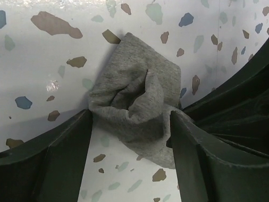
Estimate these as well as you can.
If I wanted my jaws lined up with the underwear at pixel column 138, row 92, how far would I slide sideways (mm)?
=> right by 6 millimeters
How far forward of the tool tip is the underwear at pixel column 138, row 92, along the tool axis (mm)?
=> 18 millimeters
